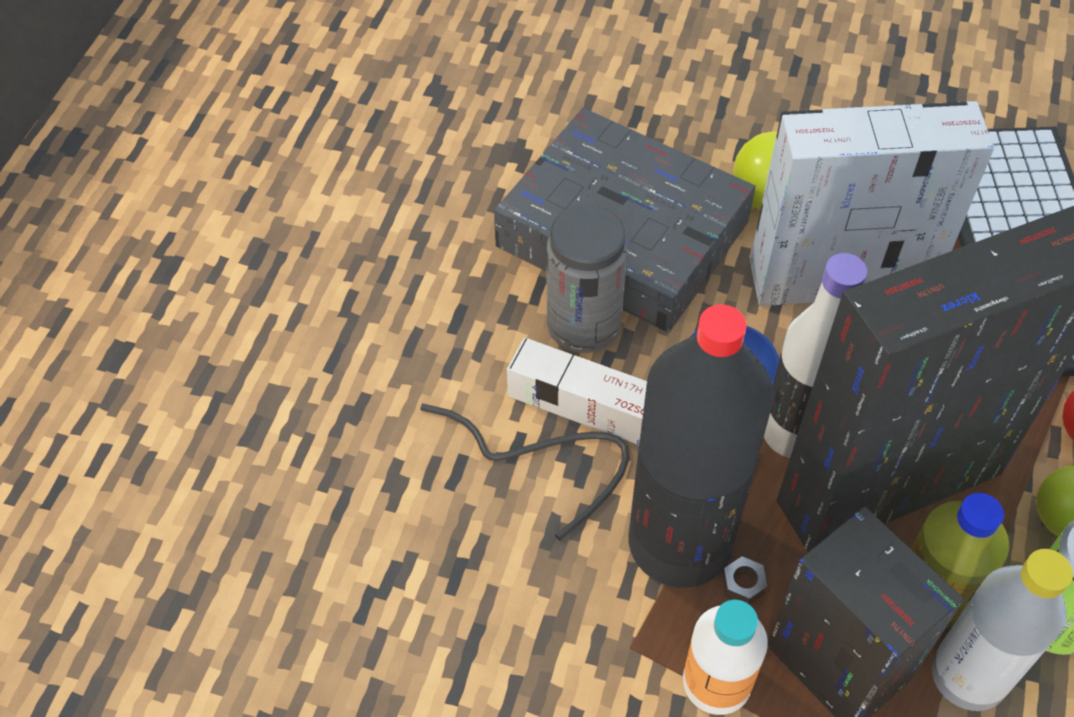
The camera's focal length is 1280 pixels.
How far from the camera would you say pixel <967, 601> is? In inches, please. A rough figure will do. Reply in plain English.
Estimated at 39 inches.
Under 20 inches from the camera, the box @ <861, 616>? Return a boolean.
False
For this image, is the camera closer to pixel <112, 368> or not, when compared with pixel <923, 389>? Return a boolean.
False
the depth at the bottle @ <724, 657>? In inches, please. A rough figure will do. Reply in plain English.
It's roughly 36 inches from the lens.
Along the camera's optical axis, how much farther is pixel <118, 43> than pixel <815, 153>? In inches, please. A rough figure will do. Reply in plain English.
15 inches.
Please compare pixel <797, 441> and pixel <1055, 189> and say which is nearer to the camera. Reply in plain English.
The closer one is pixel <797, 441>.
